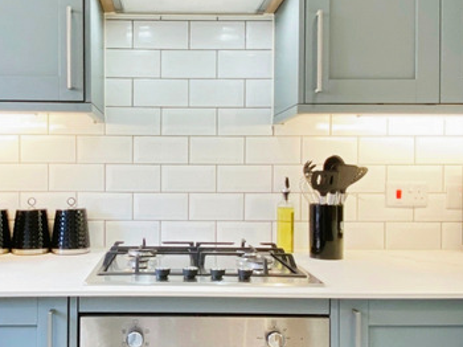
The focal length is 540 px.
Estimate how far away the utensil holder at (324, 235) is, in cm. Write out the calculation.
Opposite edges: (326, 203), (325, 259)
Actual size ≈ 19.1 cm
Size in pixels = √((326 − 325)² + (259 − 203)²) = 56 px
Distance = focal length × actual size ÷ size in pixels = 540 × 19.1 ÷ 56 = 184.2 cm
